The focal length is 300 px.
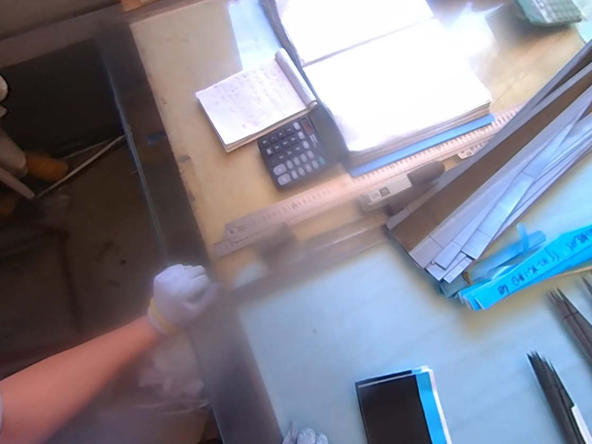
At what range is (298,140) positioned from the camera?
565 mm

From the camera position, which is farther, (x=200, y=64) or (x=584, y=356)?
(x=200, y=64)

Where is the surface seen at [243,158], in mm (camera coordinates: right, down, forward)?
(-104, -124, 586)

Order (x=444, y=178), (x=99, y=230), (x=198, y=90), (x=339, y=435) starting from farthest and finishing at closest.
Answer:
(x=99, y=230), (x=198, y=90), (x=444, y=178), (x=339, y=435)

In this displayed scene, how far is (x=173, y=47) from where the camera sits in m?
0.653

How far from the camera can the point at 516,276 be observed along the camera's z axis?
0.492m

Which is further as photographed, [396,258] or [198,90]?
[198,90]

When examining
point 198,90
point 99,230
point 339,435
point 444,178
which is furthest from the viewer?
point 99,230

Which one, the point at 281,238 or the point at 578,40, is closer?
the point at 281,238

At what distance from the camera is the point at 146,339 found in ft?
1.512

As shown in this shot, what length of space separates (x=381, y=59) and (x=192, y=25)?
426 millimetres

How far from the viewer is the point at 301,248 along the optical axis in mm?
536

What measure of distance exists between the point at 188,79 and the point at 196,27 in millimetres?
139

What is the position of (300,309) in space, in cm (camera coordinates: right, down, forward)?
(0.9, 15.1, 51.6)

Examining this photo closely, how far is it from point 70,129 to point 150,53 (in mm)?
980

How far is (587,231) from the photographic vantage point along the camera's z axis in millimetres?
514

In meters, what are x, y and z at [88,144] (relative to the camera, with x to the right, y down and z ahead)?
(-1.025, -0.384, 1.477)

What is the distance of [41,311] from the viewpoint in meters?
1.315

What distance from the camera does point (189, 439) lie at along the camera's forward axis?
0.960m

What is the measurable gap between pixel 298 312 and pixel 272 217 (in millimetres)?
176

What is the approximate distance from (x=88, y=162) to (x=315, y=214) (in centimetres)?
141.5

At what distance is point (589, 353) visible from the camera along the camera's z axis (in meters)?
0.489

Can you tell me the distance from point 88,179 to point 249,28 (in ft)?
3.992
